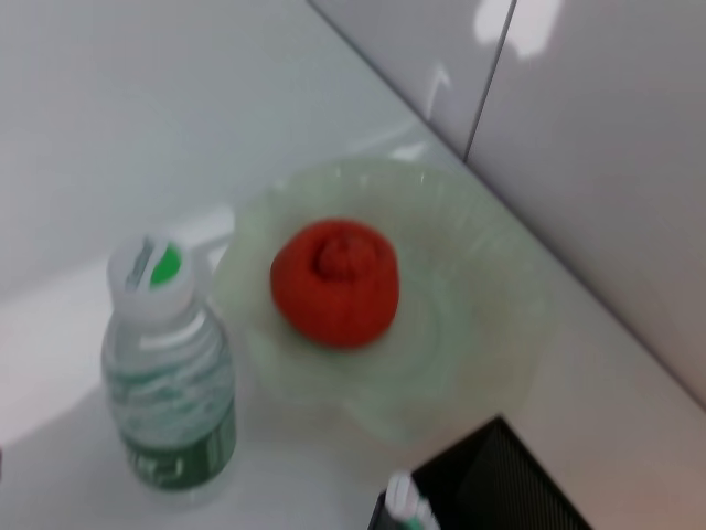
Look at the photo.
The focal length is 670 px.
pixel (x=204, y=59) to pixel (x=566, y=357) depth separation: 16 centimetres
